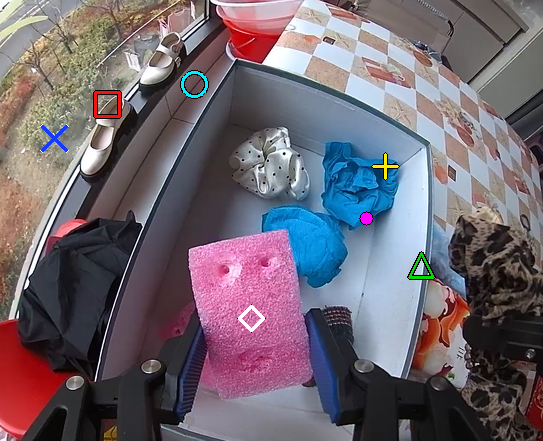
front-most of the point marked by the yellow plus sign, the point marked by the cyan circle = the point marked by the yellow plus sign
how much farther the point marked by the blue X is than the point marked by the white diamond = 107.3 cm
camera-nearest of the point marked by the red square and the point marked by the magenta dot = the point marked by the magenta dot
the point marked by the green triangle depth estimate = 18.7 cm
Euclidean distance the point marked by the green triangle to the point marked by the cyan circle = 108.1 cm
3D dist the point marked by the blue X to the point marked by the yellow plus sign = 177.3 cm
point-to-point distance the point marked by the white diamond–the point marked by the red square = 74.1 cm
